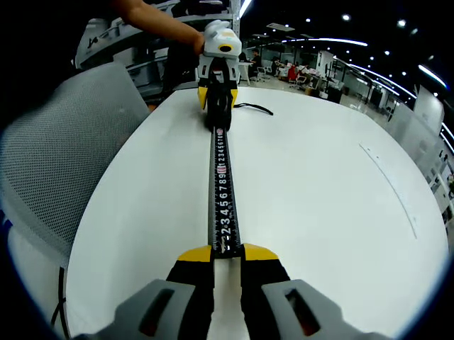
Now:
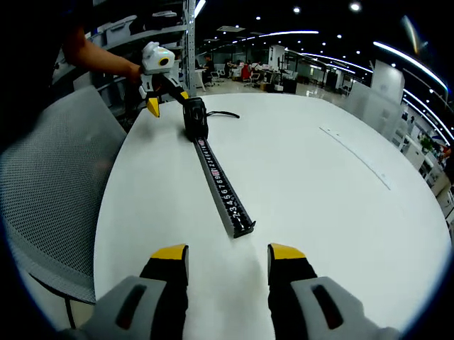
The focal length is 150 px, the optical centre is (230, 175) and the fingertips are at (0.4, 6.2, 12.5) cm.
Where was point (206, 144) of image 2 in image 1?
[225, 135]
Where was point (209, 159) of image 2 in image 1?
[221, 151]
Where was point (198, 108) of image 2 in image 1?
[222, 94]
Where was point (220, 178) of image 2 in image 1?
[224, 177]
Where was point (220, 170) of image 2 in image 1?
[228, 166]
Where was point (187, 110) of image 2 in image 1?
[210, 94]
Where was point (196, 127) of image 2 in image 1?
[216, 114]
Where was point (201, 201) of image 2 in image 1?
[196, 200]
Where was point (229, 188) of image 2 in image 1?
[230, 192]
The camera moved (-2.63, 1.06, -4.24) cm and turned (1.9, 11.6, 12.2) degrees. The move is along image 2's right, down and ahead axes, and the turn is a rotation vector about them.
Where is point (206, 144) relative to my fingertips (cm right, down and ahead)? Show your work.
Match in image 1: (225, 135)
Lens distortion: small
Corrected for the turn = (225, 135) rotated by (-1.9, -11.6, -12.2) degrees = (186, 144)
Shift in x = 186 − 206 = -20 px
Pixels from centre = 186 − 230 = -44 px
Depth = (focal length × move right − pixels from centre × move ahead) / shift = (150 × (-2.63) − (-44) × (-4.24)) / (-20) = (-394.5 − 186.56) / (-20) = -581.06 / (-20) = 29.1 cm
Right of the camera ≈ -4.6 cm
Down from the camera ≈ -6.2 cm
From the fingertips = (right, down, depth) − fingertips = (-4.6, -6.2, 29.1) − (0.4, 6.2, 12.5) = (-5.0, -12.4, 16.6) cm
Between the fingers? no
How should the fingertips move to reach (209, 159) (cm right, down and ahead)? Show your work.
Match in image 1: (221, 151)
Lens distortion: small
Corrected for the turn = (221, 151) rotated by (-1.9, -11.6, -12.2) degrees = (185, 161)
Shift in x = 185 − 209 = -24 px
Pixels from centre = 185 − 230 = -45 px
Depth = (focal length × move right − pixels from centre × move ahead) / shift = (150 × (-2.63) − (-45) × (-4.24)) / (-24) = (-394.5 − 190.8) / (-24) = -585.3 / (-24) = 24.4 cm
Right of the camera = (x − centre x) × depth / focal length = (209 − 230) × 24.4 / 150 = -3.4 cm
Down from the camera = (y − centre y) × depth / focal length = (159 − 175) × 24.4 / 150 = -2.6 cm
From the fingertips = (right, down, depth) − fingertips = (-3.4, -2.6, 24.4) − (0.4, 6.2, 12.5) = (-3.8, -8.8, 11.9) cm
Between the fingers? no
